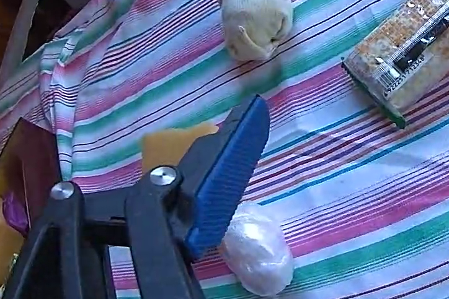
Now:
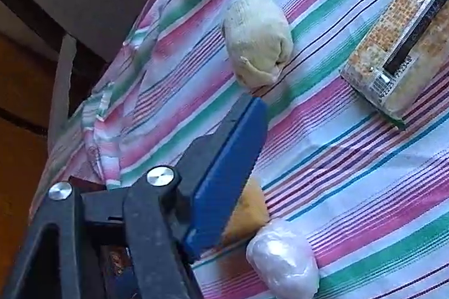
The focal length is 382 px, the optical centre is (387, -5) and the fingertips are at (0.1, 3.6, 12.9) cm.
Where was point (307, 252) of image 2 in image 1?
[282, 241]
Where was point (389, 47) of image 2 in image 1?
[401, 43]
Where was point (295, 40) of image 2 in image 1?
[295, 20]
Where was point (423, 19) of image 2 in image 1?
[441, 22]
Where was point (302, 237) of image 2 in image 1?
[277, 224]
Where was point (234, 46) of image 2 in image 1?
[234, 13]
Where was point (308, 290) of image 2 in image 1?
[281, 281]
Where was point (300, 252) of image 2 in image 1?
[277, 240]
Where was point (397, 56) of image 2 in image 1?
[409, 53]
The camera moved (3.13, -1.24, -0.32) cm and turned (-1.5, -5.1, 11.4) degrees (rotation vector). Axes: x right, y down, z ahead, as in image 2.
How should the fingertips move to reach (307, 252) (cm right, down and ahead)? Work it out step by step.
In image 1: (282, 241)
Lens distortion: too large to triangulate
Estimated depth ≈ 17.2 cm
Right of the camera ≈ -4.4 cm
Down from the camera ≈ 14.2 cm
Offset = (right, down, depth) - fingertips = (-4.4, 14.2, 17.2) - (0.1, 3.6, 12.9) = (-4.5, 10.6, 4.3) cm
Between the fingers? no
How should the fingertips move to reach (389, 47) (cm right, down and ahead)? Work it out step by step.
In image 1: (401, 43)
Lens distortion: small
Without the rotation = (401, 43) rotated by (1.5, 5.1, -11.4) degrees = (443, 26)
Disparity in x = 443 - 389 = 54 px
Pixels from centre = 443 - 387 = 56 px
Depth = (focal length * move right - pixels from centre * move ahead) / disparity = (382 * 3.13 - 56 * (-0.32)) / 54 = (1195.66 - (-17.92)) / 54 = 1213.58 / 54 = 22.5 cm
Right of the camera = (x - centre x) * depth / focal length = (389 - 387) * 22.5 / 382 = 0.1 cm
Down from the camera = (y - centre y) * depth / focal length = (47 - (-5)) * 22.5 / 382 = 3.1 cm
Offset = (right, down, depth) - fingertips = (0.1, 3.1, 22.5) - (0.1, 3.6, 12.9) = (0.0, -0.5, 9.6) cm
Between the fingers? no
